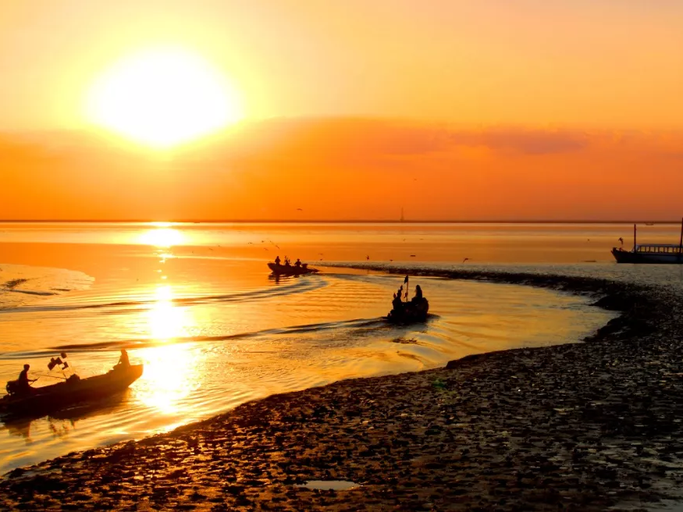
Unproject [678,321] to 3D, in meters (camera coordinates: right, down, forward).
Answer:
(22.56, 4.43, 46.22)

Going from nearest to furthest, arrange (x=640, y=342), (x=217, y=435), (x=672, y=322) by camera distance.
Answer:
(x=217, y=435)
(x=640, y=342)
(x=672, y=322)

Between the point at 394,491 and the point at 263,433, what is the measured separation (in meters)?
6.65

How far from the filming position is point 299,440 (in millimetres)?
20572

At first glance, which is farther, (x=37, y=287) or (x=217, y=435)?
(x=37, y=287)

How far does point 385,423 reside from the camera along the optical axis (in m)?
22.3

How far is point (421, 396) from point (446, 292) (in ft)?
157

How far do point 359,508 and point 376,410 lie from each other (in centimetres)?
920

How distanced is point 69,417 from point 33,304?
1486 inches

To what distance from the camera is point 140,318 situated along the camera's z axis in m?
52.2

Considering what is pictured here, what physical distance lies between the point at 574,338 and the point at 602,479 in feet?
90.3

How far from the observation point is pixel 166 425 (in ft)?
77.9

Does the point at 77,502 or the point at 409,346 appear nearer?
the point at 77,502

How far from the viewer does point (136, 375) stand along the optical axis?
30.0 meters

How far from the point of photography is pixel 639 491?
629 inches

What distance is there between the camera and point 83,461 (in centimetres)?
1910

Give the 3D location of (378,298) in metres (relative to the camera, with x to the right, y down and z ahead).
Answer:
(3.74, 4.29, 68.04)

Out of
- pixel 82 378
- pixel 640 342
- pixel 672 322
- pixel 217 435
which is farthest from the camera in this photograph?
pixel 672 322

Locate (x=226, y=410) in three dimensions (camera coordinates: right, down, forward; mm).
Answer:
(-4425, 5944, 25815)

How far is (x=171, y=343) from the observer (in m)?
41.7

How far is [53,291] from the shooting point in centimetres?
7011

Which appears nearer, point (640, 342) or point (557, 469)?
point (557, 469)

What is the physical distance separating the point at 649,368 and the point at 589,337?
12.3 metres
